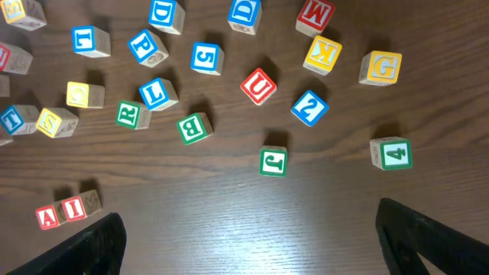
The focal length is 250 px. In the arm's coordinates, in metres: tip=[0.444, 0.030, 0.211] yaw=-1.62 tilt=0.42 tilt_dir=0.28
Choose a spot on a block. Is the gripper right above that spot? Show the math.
Block: pixel (380, 62)
Spot straight below the gripper: (266, 161)
Gap right in the image ≈ 0.118 m
Gap up in the image ≈ 0.107 m
Image right, in the arm's axes = (cos(yaw), sin(yaw)) = (cos(-1.62), sin(-1.62)) = (-0.049, -0.999)
Image up, in the arm's axes = (-sin(yaw), cos(yaw)) = (0.999, -0.049)
Move = gap right * image right + gap up * image up = 0.118 * (-0.049, -0.999) + 0.107 * (0.999, -0.049) = (0.101, -0.123) m
Target = tip + move = (0.444, 0.030) + (0.101, -0.123) = (0.545, -0.093) m
Distance to move = sqrt(0.101^2 + (-0.123)^2) = 0.159 m
Lined up (within 0.02 m)? 0.159 >= 0.02, so no
